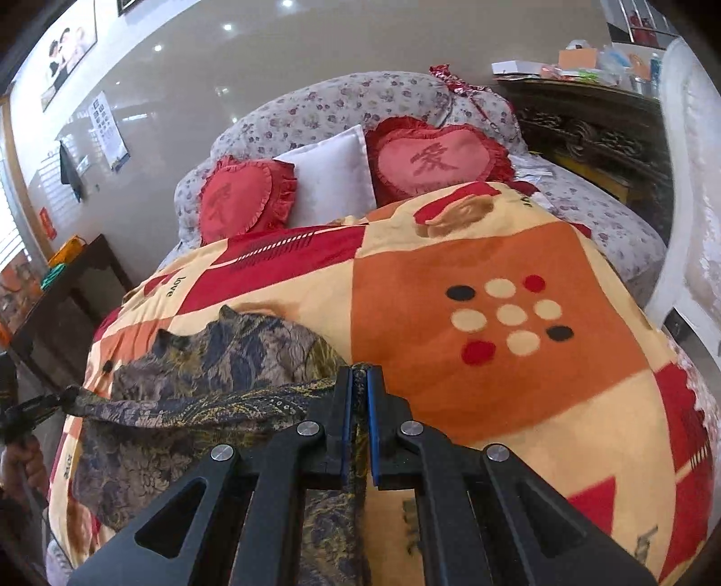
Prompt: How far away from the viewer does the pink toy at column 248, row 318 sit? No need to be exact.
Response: The camera can't see the pink toy from here.

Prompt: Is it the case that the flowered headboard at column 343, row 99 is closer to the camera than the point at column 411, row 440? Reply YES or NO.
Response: NO.

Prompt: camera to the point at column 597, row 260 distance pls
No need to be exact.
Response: 29 cm.

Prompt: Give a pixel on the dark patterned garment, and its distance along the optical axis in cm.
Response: column 235, row 352, 29 cm

